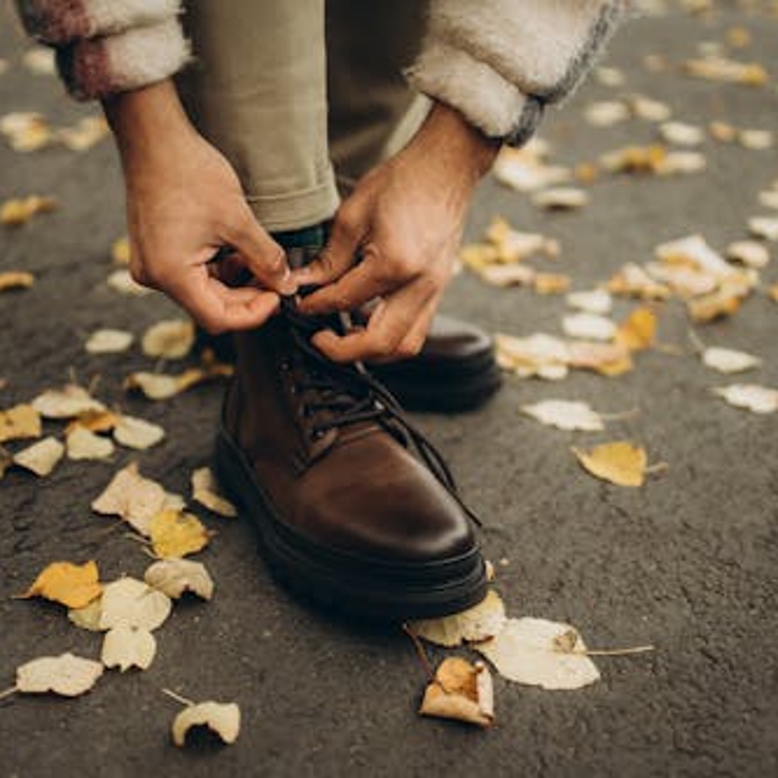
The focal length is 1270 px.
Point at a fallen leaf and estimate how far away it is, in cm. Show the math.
Location: (540, 655)
Edges: (477, 645), (596, 669)
Apparent size = sqrt((596 - 477)^2 + (669 - 645)^2) = 121 px
True size: about 6.6 cm
Distance = focal length * true size / apparent size = 1270 * 6.6 / 121 = 69.3 cm
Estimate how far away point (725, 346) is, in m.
0.991
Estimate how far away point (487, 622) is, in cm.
71.1
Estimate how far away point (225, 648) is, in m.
0.687
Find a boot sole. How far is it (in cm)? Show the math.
Location: (346, 568)
Edges: (213, 468), (461, 610)
Apparent size = sqrt((461 - 213)^2 + (610 - 468)^2) = 286 px
True size: about 15.7 cm
Distance = focal length * true size / apparent size = 1270 * 15.7 / 286 = 69.7 cm
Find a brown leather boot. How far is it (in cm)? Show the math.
Location: (342, 482)
Edges: (237, 335), (442, 613)
Apparent size = sqrt((442 - 237)^2 + (613 - 335)^2) = 345 px
True size: about 19.8 cm
Distance = focal length * true size / apparent size = 1270 * 19.8 / 345 = 72.9 cm
